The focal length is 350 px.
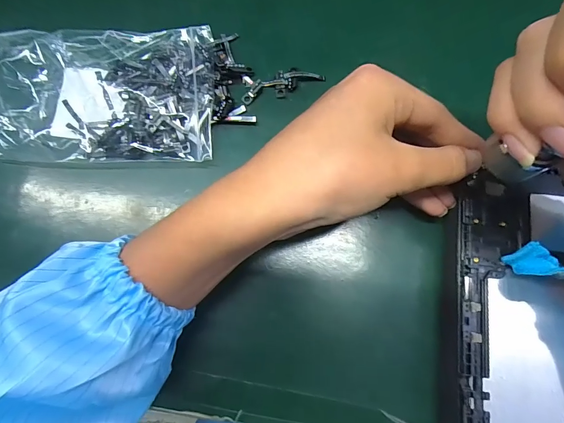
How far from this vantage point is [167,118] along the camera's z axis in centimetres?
21.4

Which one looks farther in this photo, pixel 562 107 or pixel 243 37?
pixel 243 37

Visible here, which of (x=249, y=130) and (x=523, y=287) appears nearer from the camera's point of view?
(x=523, y=287)

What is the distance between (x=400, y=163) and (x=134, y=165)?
0.158 metres

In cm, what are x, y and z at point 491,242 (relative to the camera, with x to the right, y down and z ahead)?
(11.5, 1.7, 19.4)

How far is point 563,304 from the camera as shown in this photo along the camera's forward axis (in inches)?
7.39

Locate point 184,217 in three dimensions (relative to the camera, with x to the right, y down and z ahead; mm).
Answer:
(-43, 2, 150)

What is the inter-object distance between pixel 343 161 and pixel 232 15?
0.163 m

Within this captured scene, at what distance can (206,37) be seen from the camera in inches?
9.16

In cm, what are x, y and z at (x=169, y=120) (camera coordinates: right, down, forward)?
(-7.0, -5.7, 21.4)

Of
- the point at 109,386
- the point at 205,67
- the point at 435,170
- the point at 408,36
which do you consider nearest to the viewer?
the point at 109,386

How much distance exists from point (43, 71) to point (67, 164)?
0.058m

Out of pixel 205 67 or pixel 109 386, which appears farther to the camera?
pixel 205 67

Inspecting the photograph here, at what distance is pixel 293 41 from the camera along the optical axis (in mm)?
242

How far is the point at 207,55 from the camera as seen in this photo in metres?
0.229

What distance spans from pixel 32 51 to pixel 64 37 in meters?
0.021

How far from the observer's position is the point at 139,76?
21.8 cm

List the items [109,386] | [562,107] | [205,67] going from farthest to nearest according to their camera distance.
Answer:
[205,67] > [109,386] > [562,107]

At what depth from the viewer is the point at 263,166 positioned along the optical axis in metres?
0.152

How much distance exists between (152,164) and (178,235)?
0.089 m

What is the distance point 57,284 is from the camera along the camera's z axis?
13.3 cm

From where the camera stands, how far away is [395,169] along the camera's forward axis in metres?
0.158

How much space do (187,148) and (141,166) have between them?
33 millimetres
